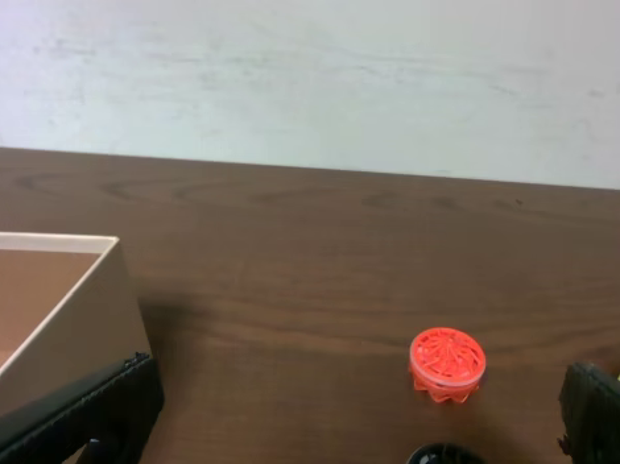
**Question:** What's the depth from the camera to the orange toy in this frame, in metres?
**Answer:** 0.295

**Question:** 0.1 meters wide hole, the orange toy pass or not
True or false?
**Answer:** true

